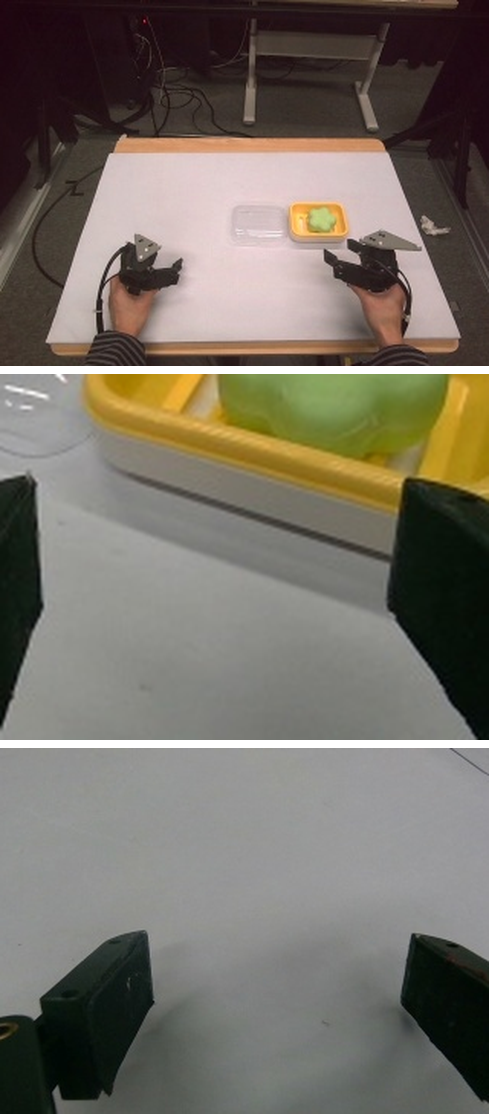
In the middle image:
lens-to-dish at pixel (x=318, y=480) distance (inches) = 7
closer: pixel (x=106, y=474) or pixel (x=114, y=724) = pixel (x=114, y=724)
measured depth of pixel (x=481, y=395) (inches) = 8
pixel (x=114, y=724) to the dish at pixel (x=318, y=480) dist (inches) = 3
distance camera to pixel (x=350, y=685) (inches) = 7
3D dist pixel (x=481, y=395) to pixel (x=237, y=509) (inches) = 3
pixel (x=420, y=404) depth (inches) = 7
